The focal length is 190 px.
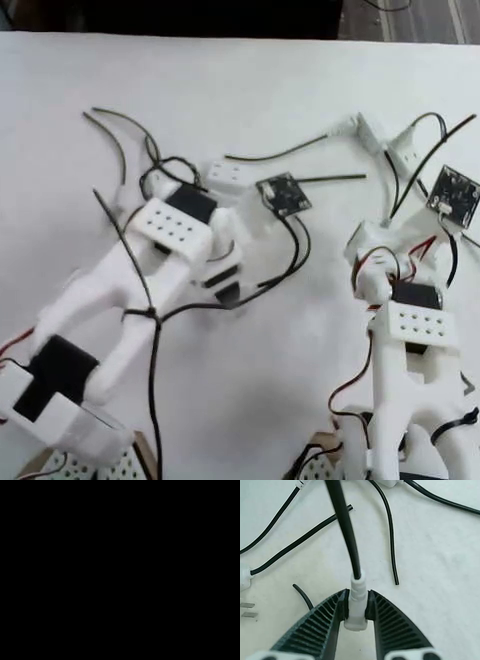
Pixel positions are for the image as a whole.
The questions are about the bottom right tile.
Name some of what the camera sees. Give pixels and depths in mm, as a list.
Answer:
- white plug (356,609): 125 mm

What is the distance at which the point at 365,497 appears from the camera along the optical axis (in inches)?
8.31

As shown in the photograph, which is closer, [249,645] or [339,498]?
[339,498]

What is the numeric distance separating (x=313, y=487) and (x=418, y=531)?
0.135 meters

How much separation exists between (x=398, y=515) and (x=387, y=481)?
3.5 cm

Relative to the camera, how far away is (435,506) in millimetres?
186

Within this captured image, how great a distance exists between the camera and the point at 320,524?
0.698ft

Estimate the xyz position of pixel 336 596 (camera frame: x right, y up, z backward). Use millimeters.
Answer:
(-15, -17, -127)

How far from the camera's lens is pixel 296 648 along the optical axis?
0.084 m

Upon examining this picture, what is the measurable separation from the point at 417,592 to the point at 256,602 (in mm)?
171

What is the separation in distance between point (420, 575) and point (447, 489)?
0.088 m

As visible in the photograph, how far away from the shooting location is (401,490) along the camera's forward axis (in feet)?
0.658

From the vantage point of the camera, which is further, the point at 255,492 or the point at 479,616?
the point at 255,492

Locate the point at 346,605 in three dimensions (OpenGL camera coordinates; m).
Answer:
(-0.009, -0.023, -0.127)

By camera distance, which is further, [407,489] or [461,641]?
[407,489]

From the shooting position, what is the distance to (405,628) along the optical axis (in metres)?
0.096

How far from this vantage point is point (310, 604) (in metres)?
0.196

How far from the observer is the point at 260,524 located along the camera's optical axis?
24.3 cm
